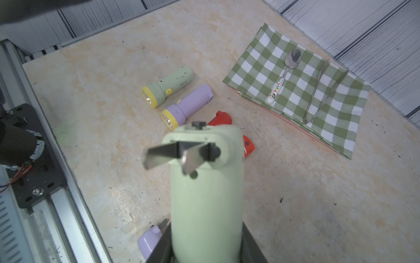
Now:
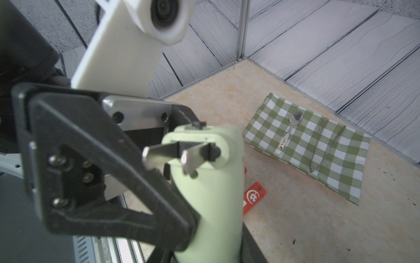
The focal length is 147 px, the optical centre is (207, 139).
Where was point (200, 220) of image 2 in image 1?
moved
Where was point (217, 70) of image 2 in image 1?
out of view
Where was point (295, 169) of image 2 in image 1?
[289, 121]
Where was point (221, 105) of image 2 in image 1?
[201, 39]
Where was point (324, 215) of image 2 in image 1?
[314, 170]
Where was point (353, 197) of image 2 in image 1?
[346, 150]
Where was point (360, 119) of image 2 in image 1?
[360, 66]
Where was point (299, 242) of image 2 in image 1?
[286, 200]
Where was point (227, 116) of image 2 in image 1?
[208, 54]
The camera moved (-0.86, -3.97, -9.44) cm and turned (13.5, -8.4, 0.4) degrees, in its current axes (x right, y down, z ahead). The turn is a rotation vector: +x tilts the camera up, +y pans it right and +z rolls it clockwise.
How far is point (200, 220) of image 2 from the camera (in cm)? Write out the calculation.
In image 1: it moved, so can't triangulate
Estimated depth ≈ 6.0 cm
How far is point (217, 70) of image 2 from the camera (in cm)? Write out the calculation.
In image 1: out of view, so can't triangulate
Estimated depth ≈ 68.7 cm
